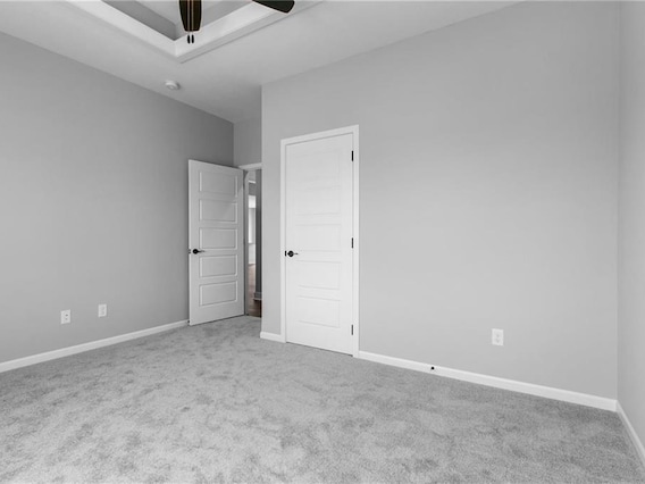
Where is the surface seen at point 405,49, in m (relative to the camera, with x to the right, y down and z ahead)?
(0.70, -1.63, 3.05)

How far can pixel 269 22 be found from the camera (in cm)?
273

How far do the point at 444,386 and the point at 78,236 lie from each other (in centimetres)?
353

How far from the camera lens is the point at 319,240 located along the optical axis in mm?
3545

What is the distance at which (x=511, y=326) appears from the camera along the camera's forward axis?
2637 mm

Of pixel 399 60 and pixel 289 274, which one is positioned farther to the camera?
pixel 289 274

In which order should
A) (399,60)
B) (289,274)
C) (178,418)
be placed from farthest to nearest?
(289,274) > (399,60) > (178,418)

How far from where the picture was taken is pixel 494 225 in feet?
8.82

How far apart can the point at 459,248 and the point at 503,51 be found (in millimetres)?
1471

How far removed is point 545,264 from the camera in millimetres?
2515

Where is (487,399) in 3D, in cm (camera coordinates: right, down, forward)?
(112, 107, 246)

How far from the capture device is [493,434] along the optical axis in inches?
79.4

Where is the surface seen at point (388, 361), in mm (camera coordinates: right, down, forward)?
(578, 1049, 3141)

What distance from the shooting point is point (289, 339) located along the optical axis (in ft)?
12.3

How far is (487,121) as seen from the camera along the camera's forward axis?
8.89 ft

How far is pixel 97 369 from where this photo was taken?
9.57ft

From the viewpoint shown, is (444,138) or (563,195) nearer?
(563,195)

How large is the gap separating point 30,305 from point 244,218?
2.69 metres

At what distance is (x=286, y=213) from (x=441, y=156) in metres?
1.63

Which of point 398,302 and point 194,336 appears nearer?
point 398,302

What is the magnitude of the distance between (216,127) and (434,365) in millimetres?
4018

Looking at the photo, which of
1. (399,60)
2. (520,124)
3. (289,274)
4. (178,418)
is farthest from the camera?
(289,274)

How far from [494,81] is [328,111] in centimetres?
144
